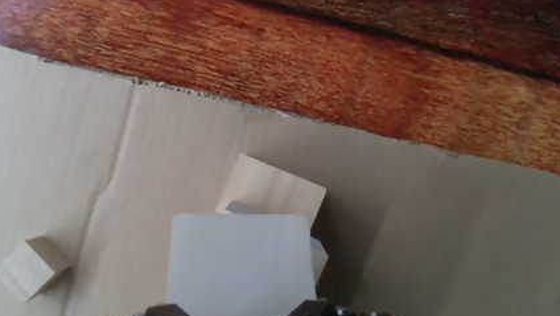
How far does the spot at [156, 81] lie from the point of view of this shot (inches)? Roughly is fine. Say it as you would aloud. Seventeen inches
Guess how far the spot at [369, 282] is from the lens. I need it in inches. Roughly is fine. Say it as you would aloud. Seventeen inches
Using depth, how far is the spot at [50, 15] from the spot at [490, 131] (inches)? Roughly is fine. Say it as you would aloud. Thirteen inches
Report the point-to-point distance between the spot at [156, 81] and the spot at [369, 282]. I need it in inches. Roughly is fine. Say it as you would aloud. Eight inches
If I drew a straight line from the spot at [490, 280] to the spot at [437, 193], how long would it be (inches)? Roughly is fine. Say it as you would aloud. Three inches
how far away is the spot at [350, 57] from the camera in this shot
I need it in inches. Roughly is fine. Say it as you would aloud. Seventeen inches
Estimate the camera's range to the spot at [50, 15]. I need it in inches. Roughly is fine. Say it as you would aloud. Seventeen inches
